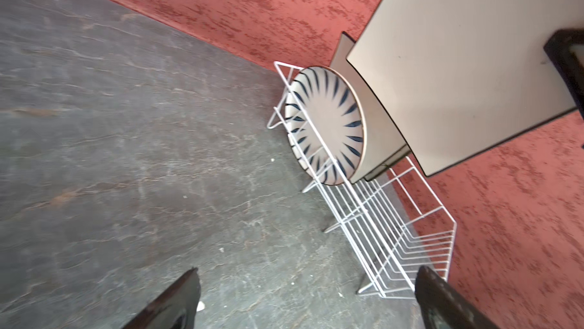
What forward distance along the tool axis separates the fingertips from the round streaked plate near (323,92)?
That'd be 317 millimetres.
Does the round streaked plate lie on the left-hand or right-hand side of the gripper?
My answer: right.
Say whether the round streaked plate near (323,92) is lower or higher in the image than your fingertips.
The round streaked plate near (323,92) is higher in the image.
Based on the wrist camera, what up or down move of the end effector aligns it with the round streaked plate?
Looks like 10 millimetres up.
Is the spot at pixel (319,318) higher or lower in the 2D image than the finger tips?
The spot at pixel (319,318) is lower in the 2D image.
